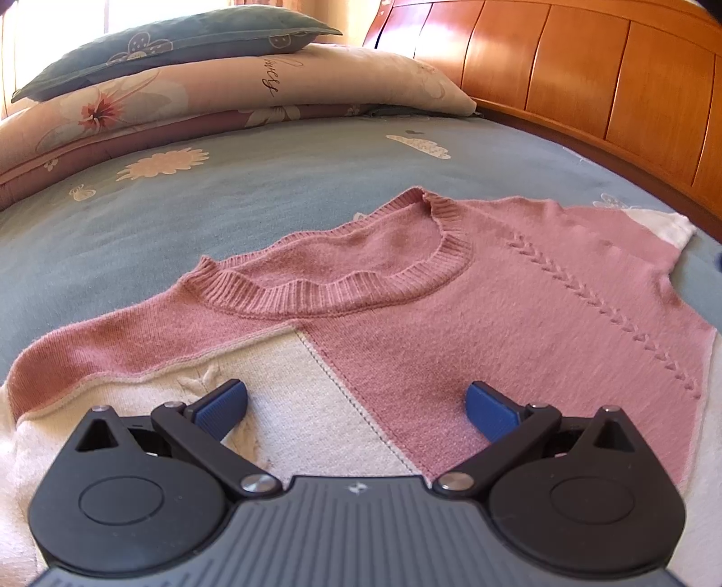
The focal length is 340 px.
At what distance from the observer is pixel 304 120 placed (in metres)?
0.629

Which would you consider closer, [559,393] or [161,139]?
[559,393]

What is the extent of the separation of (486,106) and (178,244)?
988mm

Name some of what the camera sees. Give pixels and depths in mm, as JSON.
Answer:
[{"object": "wooden headboard", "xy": [587, 81], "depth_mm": 563}, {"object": "blue-grey bedsheet", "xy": [271, 190], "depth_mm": 309}]

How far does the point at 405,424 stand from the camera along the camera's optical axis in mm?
126

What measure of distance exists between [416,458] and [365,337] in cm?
6.5

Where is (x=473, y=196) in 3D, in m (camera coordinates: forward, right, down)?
(0.320, 0.118, -0.113)

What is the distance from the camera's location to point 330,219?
10.17 inches

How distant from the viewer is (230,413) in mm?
112

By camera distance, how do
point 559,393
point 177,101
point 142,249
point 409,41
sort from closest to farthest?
point 559,393 < point 142,249 < point 177,101 < point 409,41

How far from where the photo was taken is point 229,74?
47.6 cm

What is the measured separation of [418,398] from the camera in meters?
0.135

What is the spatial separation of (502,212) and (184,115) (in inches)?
21.99

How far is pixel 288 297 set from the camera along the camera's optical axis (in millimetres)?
175

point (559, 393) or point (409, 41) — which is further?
point (409, 41)

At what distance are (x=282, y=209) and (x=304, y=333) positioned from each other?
15.2cm

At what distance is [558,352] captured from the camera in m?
0.155

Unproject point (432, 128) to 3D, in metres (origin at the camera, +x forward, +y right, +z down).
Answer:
(0.607, 0.152, -0.360)
